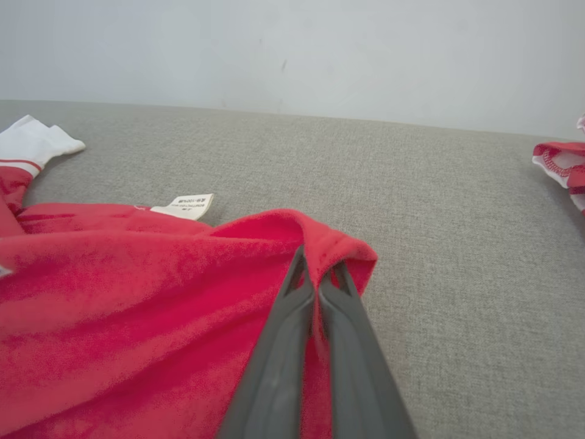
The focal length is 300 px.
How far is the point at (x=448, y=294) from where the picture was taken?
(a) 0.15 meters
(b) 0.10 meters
(a)
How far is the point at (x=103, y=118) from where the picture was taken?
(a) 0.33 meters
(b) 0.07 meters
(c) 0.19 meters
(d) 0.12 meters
(a)
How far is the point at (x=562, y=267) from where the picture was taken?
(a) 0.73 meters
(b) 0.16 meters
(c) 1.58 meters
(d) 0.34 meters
(b)
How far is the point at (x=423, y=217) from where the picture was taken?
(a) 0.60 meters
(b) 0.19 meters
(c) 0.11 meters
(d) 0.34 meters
(b)
